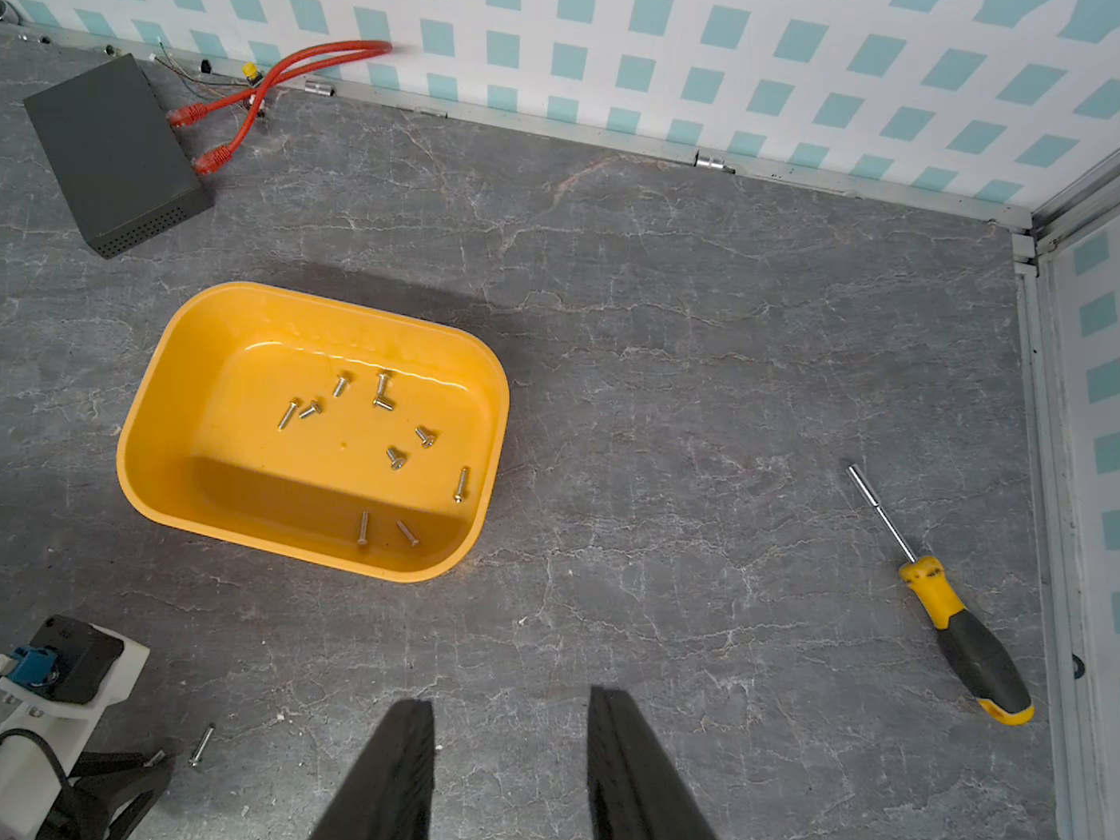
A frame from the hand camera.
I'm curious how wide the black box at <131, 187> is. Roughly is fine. Around 10cm
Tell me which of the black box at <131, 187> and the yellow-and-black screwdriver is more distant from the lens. The black box
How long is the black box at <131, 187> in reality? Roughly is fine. Around 16cm
